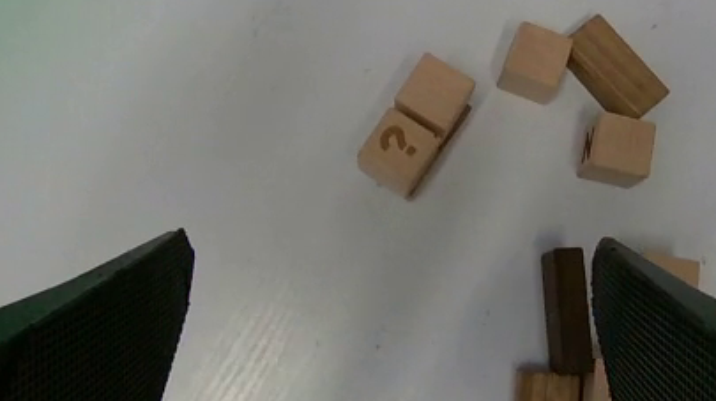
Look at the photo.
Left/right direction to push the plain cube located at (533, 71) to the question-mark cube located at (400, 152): left.
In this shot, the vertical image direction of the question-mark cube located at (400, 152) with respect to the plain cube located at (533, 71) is down.
